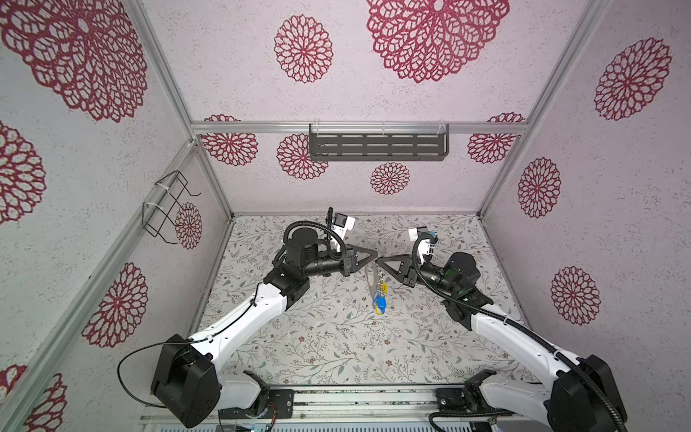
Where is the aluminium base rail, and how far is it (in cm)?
(458, 405), 74.7 cm
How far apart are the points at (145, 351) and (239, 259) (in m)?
0.68
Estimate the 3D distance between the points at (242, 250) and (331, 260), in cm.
62.4
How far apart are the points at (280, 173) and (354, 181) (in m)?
0.32
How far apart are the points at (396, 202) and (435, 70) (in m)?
0.55
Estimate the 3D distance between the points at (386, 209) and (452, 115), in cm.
48.0
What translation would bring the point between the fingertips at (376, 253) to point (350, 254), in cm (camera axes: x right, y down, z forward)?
-6.8, -0.2, -6.7
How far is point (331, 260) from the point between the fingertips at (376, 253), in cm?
12.6
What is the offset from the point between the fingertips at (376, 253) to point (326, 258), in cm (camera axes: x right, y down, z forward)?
-12.4, 0.8, -5.6
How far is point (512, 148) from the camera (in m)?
1.02
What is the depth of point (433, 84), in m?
0.85
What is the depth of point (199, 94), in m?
0.87
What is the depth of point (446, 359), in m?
0.84
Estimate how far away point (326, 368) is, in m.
0.82
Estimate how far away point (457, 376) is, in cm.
80.6
